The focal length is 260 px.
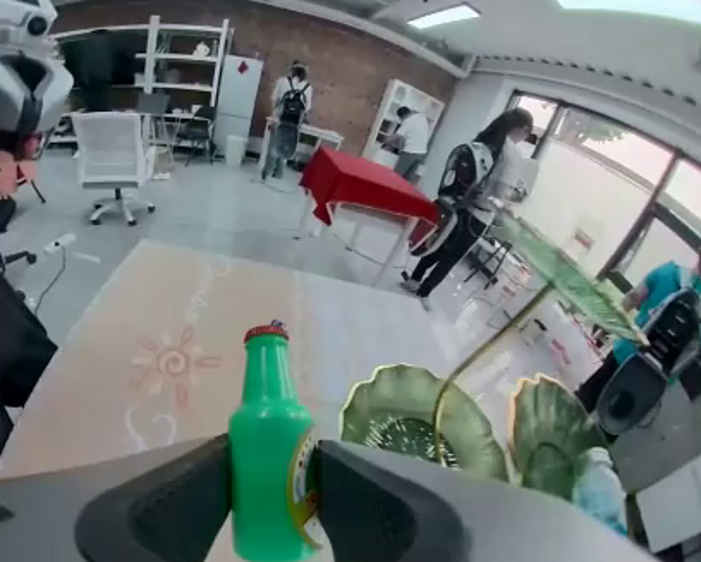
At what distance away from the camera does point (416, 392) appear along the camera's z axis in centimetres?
34.0

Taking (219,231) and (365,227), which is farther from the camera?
(365,227)

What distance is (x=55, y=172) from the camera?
1.769 meters

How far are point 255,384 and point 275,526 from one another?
0.056m

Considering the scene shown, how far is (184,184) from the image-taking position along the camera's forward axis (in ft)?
8.027

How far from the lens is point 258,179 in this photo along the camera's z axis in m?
3.286

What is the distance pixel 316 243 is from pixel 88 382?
7.364 feet

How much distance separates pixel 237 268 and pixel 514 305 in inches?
122.32

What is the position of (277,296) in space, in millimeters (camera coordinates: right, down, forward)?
(-121, 25, 425)

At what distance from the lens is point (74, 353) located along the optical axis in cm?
19.1

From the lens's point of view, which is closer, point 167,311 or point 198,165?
point 167,311

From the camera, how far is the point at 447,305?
2.458 metres

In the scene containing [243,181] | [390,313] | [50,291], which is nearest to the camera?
[390,313]

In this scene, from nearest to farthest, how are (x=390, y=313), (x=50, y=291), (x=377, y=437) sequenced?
(x=377, y=437)
(x=390, y=313)
(x=50, y=291)

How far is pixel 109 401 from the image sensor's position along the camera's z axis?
178 mm

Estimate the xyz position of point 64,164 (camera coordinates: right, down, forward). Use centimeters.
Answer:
(-350.9, -173.9, 198.4)

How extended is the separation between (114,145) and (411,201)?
1944mm

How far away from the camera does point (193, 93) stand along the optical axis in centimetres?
305.3

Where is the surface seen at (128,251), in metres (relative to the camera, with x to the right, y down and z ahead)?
(-1.453, -0.247, 1.337)

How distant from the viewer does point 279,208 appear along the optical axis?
2699 millimetres

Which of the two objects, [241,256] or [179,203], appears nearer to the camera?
[241,256]

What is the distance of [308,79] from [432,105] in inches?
83.91

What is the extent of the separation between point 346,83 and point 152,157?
3.594m
